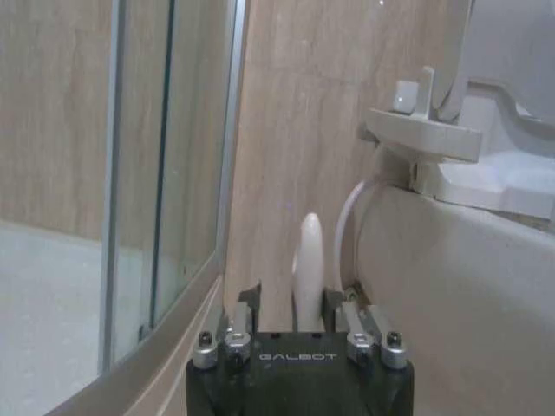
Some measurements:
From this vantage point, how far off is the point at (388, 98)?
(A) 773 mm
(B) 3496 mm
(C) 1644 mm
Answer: (A) 773 mm
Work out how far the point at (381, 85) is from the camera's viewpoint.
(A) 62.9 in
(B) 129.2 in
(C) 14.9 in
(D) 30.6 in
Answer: (D) 30.6 in
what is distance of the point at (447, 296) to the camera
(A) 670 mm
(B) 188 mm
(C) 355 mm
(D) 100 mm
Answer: (C) 355 mm
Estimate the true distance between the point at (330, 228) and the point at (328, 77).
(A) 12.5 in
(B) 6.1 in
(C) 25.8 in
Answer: (A) 12.5 in
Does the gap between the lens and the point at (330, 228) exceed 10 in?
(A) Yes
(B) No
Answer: (A) Yes
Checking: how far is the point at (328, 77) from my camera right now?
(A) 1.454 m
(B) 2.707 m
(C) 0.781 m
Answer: (C) 0.781 m
